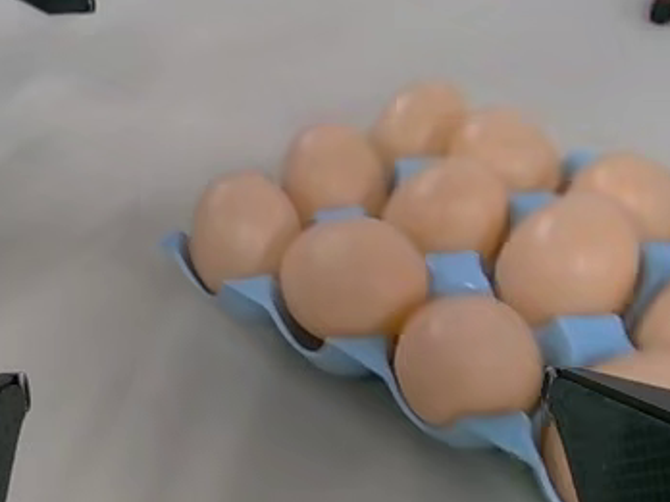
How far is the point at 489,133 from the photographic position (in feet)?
0.946

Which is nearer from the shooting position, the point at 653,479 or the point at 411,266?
the point at 653,479

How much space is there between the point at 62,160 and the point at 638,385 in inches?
13.20

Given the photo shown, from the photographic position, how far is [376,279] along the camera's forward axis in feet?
0.757

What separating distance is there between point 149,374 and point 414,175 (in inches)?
4.56

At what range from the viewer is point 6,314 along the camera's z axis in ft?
0.915

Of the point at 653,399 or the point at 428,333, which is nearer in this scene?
the point at 653,399

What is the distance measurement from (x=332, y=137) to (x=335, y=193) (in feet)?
0.084

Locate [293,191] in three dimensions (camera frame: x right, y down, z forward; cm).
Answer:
(-1.6, -2.1, 28.2)

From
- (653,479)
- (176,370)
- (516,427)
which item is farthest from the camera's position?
(176,370)

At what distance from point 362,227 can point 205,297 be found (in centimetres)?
8.5

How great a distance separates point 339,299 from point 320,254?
0.016 metres

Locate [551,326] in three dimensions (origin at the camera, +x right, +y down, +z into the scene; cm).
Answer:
(6.1, 2.2, 22.3)

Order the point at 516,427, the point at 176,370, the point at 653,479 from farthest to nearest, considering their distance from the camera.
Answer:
the point at 176,370 > the point at 516,427 > the point at 653,479

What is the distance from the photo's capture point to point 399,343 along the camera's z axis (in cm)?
21.7

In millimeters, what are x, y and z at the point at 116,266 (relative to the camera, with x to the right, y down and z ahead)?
(-89, 6, 305)

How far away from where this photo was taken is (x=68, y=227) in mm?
328

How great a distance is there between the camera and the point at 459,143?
0.293m

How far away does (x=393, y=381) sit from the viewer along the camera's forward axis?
0.215 metres

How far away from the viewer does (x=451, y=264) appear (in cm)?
24.0

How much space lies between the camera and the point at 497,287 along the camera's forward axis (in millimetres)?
240
